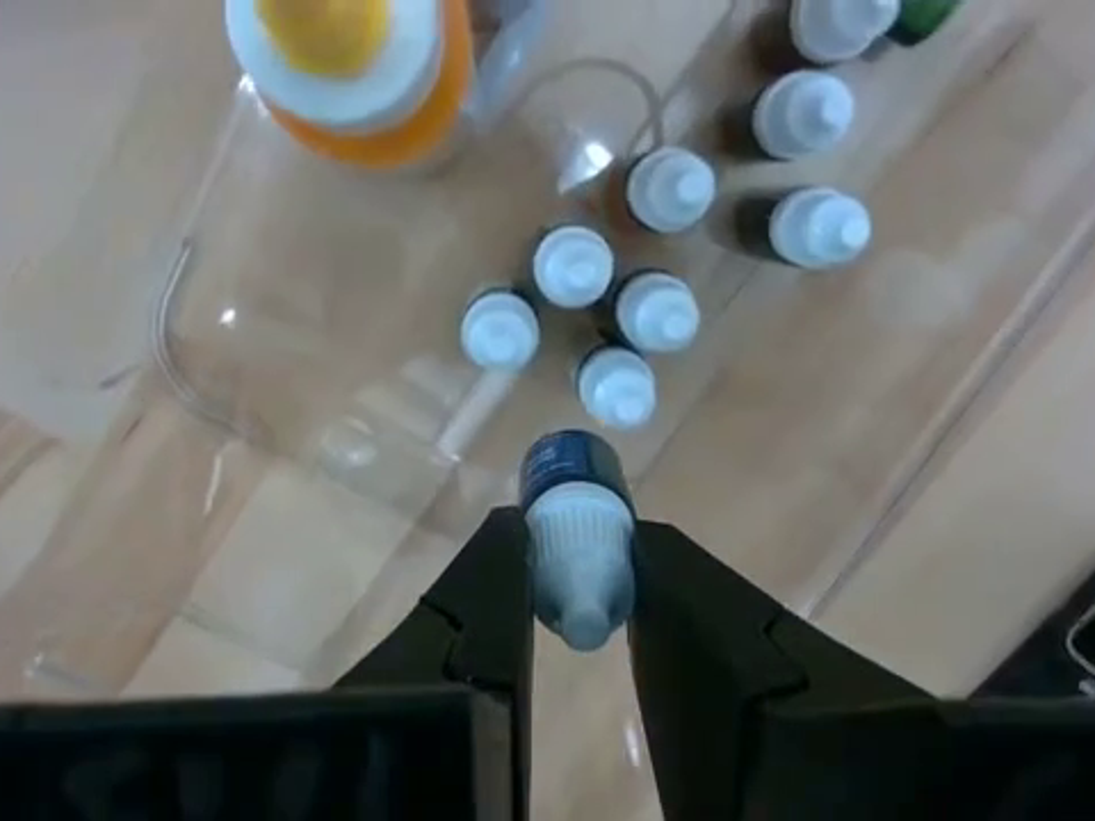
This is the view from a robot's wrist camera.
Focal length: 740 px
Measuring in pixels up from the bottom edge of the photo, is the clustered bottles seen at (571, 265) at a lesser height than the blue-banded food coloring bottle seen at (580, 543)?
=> No
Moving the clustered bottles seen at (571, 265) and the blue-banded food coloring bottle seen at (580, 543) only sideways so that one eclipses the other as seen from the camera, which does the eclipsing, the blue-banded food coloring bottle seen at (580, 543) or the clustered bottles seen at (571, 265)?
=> The blue-banded food coloring bottle
